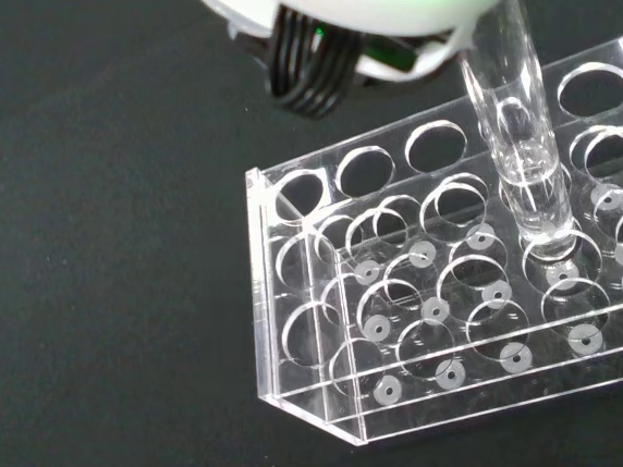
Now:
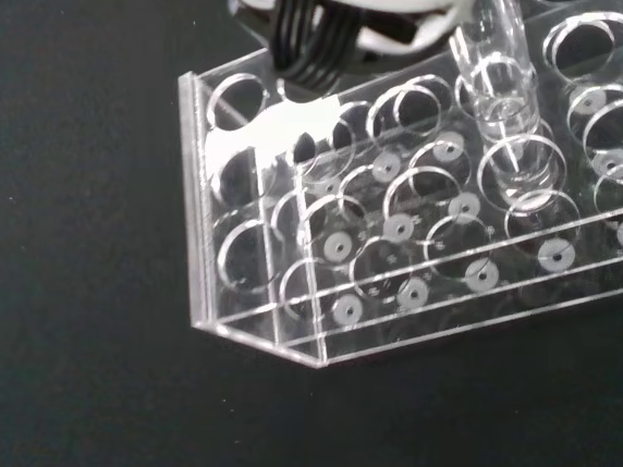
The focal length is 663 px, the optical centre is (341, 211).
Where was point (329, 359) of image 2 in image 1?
[369, 438]
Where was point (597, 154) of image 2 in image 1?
[619, 246]
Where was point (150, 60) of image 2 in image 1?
[197, 154]
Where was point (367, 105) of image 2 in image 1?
[403, 197]
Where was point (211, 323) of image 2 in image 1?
[275, 397]
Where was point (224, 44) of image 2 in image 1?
[267, 140]
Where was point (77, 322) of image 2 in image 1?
[121, 400]
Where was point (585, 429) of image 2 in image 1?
out of view
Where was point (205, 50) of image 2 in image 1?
[249, 146]
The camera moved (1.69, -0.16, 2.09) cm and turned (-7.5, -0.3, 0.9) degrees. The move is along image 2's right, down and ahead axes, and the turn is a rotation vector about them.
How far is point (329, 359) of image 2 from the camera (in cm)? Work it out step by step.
Match in image 1: (369, 438)
Lens distortion: small
Corrected for the turn = (369, 438) rotated by (7.5, 0.3, -0.9) degrees = (374, 344)
Shift in x = 374 − 329 = 45 px
Pixels from centre = 374 − 341 = 33 px
Depth = (focal length × move right − pixels from centre × move ahead) / shift = (663 × 1.69 − 33 × 2.09) / 45 = (1120.47 − 68.97) / 45 = 1051.5 / 45 = 23.4 cm
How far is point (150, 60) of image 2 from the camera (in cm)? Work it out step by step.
Match in image 1: (197, 154)
Lens distortion: small
Corrected for the turn = (197, 154) rotated by (7.5, 0.3, -0.9) degrees = (196, 67)
Shift in x = 196 − 150 = 46 px
Pixels from centre = 196 − 341 = -145 px
Depth = (focal length × move right − pixels from centre × move ahead) / shift = (663 × 1.69 − (-145) × 2.09) / 46 = (1120.47 − (-303.05)) / 46 = 1423.52 / 46 = 30.9 cm
